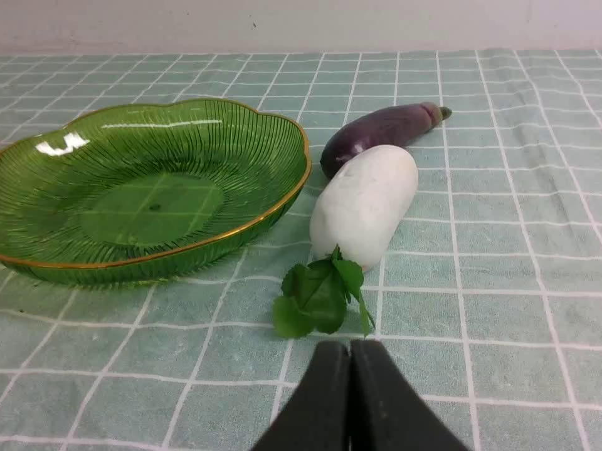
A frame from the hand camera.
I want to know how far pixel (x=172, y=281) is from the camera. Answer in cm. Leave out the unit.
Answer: 37.0
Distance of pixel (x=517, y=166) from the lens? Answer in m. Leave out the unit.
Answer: 0.457
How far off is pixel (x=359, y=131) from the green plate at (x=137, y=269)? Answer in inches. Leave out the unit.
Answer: 7.9
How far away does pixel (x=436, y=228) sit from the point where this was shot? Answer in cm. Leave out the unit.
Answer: 39.8
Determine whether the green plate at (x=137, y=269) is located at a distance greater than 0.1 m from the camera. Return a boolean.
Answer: true
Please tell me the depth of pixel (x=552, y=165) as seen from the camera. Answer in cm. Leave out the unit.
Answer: 45.3
